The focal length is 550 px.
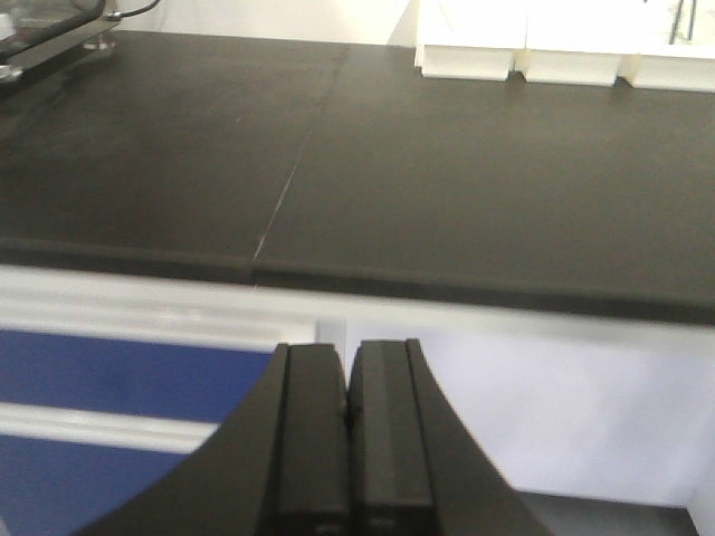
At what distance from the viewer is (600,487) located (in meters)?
1.051

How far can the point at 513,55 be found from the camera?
843mm

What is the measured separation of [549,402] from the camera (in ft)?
3.137

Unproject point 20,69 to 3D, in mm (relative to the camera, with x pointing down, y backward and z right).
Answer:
(-227, -727, -423)

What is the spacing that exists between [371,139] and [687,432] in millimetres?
780

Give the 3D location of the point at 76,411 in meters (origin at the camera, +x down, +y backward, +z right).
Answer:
(0.162, -0.539, -0.260)

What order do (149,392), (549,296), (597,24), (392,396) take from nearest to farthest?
(392,396) < (549,296) < (149,392) < (597,24)

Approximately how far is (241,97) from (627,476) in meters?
0.948

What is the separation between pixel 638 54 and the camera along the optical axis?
802mm

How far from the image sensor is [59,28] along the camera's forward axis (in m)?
0.827

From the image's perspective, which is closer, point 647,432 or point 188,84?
point 188,84

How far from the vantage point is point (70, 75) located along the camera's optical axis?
2.605ft

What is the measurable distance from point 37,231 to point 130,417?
0.199 m

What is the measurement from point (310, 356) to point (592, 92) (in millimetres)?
822

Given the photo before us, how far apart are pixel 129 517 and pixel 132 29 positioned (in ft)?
3.710

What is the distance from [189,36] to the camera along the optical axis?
3.283 ft

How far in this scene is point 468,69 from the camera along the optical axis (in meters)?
0.841

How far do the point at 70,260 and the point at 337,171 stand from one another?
254 mm

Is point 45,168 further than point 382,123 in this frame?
No

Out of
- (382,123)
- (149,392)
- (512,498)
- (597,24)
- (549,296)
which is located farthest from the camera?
(597,24)

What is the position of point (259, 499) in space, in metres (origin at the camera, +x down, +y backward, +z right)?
(0.032, -0.070, -0.011)

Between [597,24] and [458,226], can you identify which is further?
[597,24]

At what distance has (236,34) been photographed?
104.3cm
